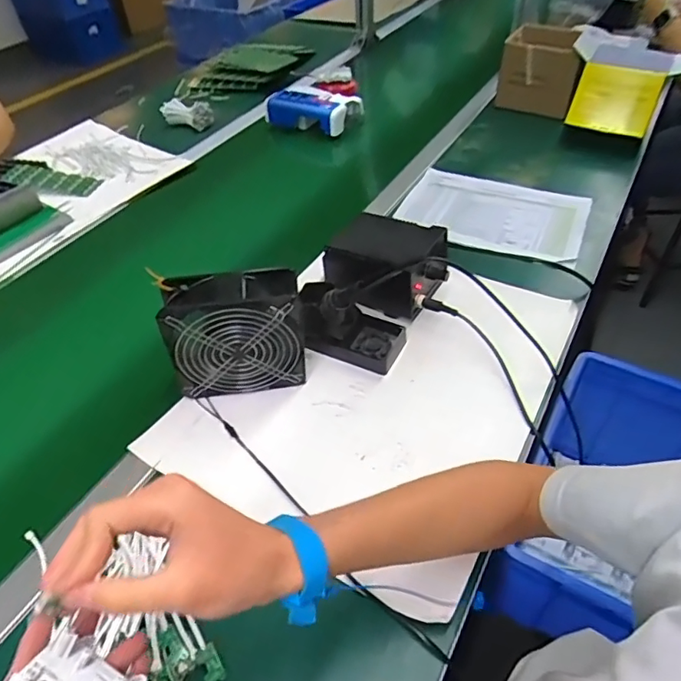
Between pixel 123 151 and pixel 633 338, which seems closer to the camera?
pixel 123 151

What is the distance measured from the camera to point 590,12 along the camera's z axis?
1195 mm

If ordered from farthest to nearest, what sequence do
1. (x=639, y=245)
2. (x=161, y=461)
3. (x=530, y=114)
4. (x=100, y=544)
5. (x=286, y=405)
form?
1. (x=639, y=245)
2. (x=530, y=114)
3. (x=286, y=405)
4. (x=161, y=461)
5. (x=100, y=544)

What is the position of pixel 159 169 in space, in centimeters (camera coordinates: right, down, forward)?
(-35.4, -33.6, 103.3)

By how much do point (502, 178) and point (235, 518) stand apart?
0.82m

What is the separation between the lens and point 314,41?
1535 millimetres

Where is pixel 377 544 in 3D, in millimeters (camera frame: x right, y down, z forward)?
(26, 145, 375)

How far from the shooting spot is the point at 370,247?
2.430 ft

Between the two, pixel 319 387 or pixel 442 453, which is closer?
pixel 442 453

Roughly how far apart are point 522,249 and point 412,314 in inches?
8.46

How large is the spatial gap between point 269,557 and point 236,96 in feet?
3.99

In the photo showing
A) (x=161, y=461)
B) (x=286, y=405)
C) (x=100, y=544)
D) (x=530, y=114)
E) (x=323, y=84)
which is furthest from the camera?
(x=323, y=84)

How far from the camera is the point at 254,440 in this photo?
23.53 inches

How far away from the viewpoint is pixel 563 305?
28.28 inches

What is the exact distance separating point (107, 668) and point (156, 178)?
0.90 metres

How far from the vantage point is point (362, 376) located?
658mm

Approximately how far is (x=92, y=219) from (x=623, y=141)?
0.94 metres

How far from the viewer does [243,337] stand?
576 millimetres

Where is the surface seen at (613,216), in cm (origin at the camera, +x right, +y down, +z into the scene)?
(42.3, -19.2, 81.7)

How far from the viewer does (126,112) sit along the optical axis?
1330 millimetres

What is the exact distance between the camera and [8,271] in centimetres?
84.0

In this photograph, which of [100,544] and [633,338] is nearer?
[100,544]

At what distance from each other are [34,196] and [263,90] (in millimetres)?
597
